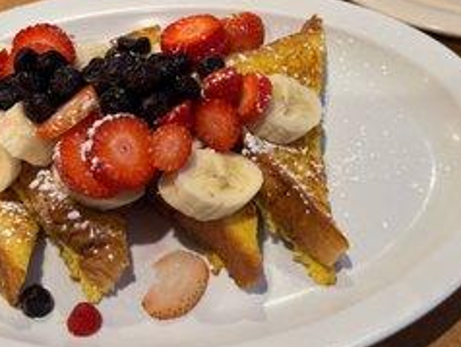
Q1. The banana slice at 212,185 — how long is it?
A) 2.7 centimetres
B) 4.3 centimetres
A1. B

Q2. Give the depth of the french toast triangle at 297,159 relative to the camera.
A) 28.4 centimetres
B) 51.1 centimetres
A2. B

